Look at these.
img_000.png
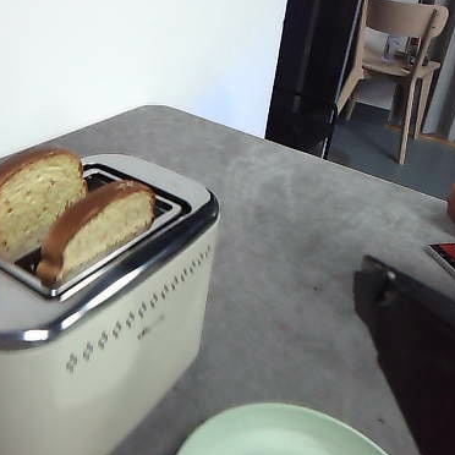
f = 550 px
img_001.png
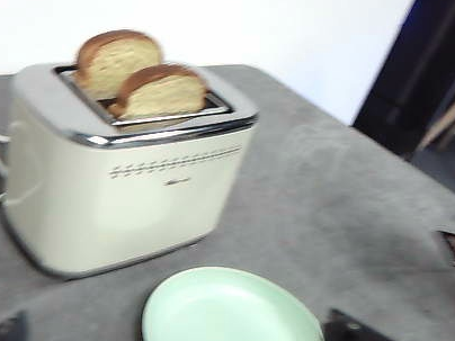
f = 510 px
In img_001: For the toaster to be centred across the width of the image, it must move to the right.
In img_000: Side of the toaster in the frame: left.
